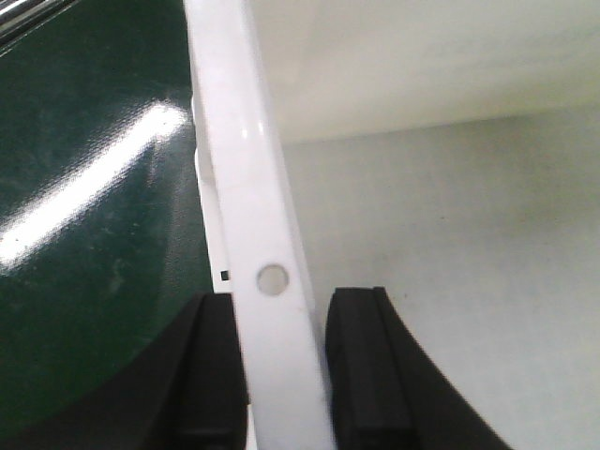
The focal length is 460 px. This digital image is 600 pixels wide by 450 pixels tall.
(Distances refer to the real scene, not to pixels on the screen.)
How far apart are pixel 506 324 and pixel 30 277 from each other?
36.1cm

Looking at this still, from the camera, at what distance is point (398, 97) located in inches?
11.50

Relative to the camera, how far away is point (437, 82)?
0.283 meters

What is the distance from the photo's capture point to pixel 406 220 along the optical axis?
13.23 inches

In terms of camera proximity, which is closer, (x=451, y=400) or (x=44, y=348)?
(x=451, y=400)

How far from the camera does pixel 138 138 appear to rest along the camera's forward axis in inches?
17.11

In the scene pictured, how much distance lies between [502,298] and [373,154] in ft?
0.447

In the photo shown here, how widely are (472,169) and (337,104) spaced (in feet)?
0.440

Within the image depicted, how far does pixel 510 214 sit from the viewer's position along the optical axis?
0.349m

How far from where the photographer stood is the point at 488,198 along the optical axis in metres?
0.351

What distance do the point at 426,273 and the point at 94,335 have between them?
0.840 feet

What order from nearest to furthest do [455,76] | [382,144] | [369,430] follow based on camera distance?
[369,430]
[455,76]
[382,144]

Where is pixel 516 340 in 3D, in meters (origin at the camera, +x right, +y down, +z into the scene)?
(0.157, 0.092, 0.320)

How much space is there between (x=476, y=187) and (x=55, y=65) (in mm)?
400

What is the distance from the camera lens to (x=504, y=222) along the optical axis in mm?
346

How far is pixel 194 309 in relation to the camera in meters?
0.101

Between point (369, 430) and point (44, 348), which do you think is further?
point (44, 348)

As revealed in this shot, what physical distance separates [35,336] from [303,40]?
1.000ft

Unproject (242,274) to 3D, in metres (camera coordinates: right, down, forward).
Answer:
(-0.009, 0.014, 0.094)

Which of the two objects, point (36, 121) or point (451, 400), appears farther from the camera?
point (36, 121)

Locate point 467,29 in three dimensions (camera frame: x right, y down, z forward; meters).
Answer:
(0.088, -0.086, 0.228)

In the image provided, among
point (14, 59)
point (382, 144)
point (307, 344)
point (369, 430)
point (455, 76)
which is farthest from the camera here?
point (14, 59)

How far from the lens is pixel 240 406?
0.084 m
